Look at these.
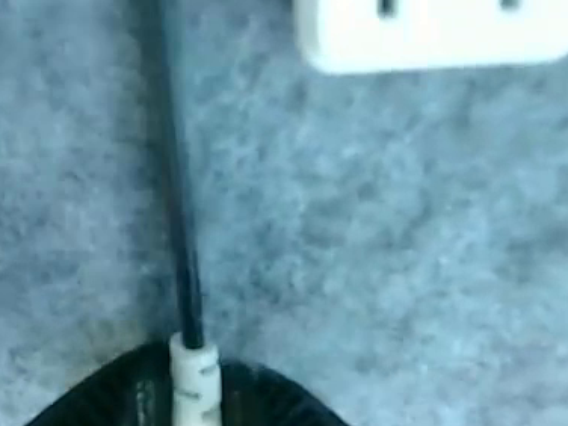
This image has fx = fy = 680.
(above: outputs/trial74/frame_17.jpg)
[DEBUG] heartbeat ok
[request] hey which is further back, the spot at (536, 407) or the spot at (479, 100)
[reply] spot at (536, 407)
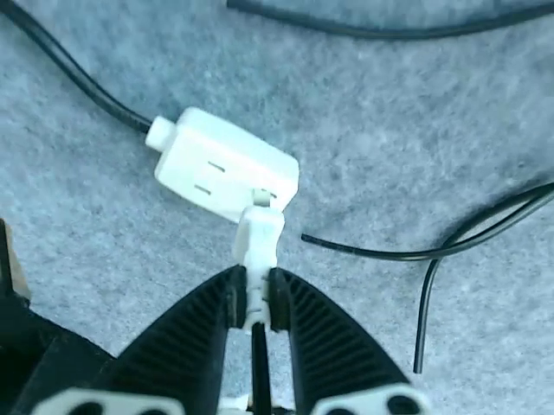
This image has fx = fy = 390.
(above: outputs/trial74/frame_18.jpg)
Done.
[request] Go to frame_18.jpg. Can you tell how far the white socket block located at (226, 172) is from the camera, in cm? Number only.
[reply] 13.8
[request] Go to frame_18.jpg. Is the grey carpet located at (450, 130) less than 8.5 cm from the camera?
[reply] no
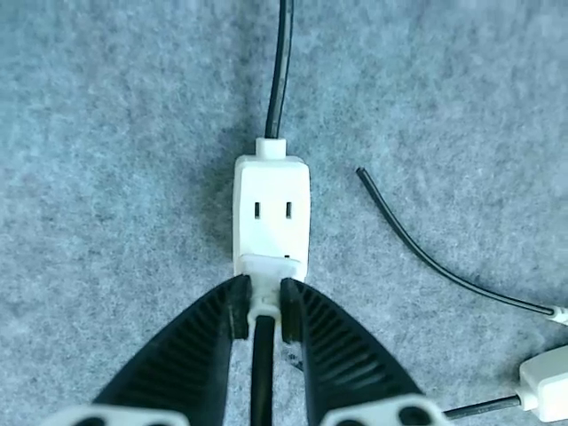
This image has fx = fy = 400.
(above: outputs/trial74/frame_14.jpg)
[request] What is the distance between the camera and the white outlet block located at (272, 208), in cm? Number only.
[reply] 13.6
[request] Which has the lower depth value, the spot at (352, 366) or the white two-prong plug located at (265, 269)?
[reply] spot at (352, 366)
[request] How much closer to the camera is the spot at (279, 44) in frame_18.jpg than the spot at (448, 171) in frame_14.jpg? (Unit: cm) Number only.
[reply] 2.7
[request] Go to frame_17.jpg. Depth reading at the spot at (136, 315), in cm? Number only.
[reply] 12.5
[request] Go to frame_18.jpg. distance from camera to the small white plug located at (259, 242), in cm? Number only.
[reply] 13.2
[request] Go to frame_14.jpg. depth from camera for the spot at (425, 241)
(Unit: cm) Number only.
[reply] 16.6
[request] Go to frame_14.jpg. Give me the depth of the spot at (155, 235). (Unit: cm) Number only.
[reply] 15.1
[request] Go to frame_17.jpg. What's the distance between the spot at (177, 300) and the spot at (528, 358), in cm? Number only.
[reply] 6.4
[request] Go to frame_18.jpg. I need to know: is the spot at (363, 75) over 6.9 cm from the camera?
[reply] yes
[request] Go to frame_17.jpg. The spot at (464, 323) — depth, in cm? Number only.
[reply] 12.4
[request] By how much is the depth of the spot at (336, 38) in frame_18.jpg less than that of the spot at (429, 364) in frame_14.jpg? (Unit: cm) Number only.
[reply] 5.7
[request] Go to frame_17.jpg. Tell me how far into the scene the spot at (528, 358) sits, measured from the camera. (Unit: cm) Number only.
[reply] 12.7
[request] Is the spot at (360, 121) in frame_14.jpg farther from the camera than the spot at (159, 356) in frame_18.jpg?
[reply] yes
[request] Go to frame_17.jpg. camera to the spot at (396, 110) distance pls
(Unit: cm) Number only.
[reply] 10.5
